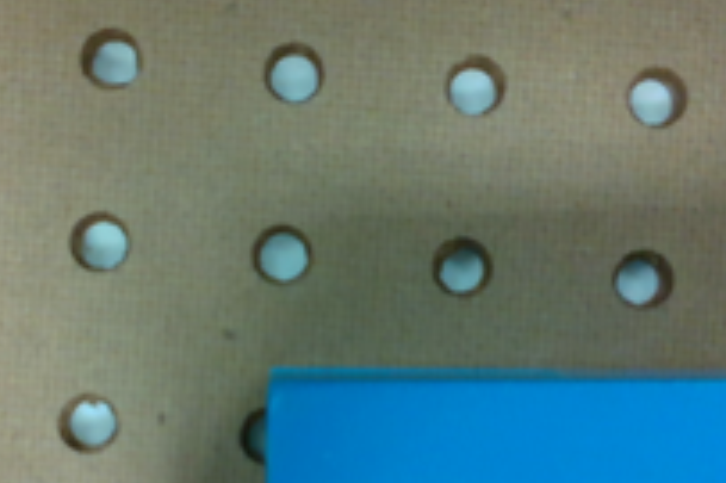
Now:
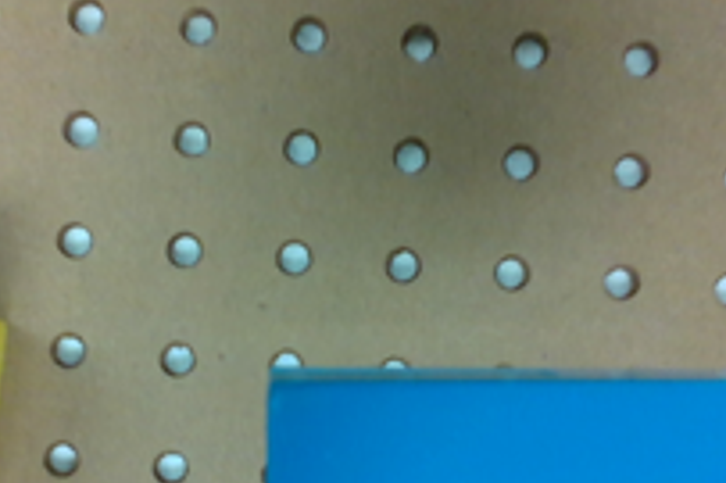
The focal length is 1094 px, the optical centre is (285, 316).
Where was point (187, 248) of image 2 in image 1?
[106, 239]
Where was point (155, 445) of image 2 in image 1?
out of view
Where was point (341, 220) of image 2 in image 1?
[359, 192]
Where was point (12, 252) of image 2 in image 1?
out of view
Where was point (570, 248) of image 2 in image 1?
out of view
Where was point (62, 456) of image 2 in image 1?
out of view
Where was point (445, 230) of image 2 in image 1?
[529, 210]
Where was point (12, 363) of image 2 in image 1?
out of view
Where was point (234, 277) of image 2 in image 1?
[182, 286]
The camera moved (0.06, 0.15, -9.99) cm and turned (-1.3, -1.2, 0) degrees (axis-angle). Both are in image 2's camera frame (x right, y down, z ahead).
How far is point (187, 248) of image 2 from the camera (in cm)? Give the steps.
In image 1: (106, 239)
Lens distortion: small
Without the rotation = (106, 239) rotated by (1.3, 1.2, 0) degrees = (129, 214)
Parallax in x = 129 − 187 = -58 px
Pixels from centre = 129 − 285 = -156 px
Depth = (focal length × move right − pixels from centre × move ahead) / parallax = (1094 × 0.06 − (-156) × (-9.99)) / (-58) = (65.64 − 1558.44) / (-58) = -1492.8 / (-58) = 25.7 cm
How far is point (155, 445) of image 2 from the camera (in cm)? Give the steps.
In image 1: out of view, so can't triangulate
Estimated depth ≈ 25.5 cm
